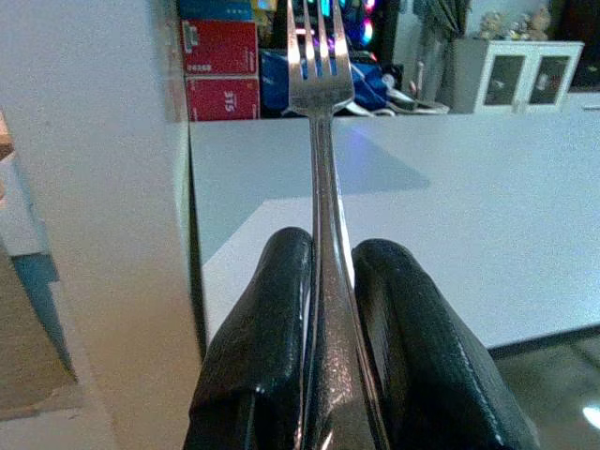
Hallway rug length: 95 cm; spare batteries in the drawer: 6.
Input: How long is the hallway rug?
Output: 95 cm
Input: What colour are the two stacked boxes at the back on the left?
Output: Red
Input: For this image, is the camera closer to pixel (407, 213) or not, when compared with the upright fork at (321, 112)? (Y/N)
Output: N
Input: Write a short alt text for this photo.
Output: A gripper with two black fingers holds a metal utensil in front of a pale tabletop.
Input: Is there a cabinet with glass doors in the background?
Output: Yes, there is.
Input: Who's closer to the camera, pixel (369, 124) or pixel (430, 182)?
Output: pixel (430, 182)
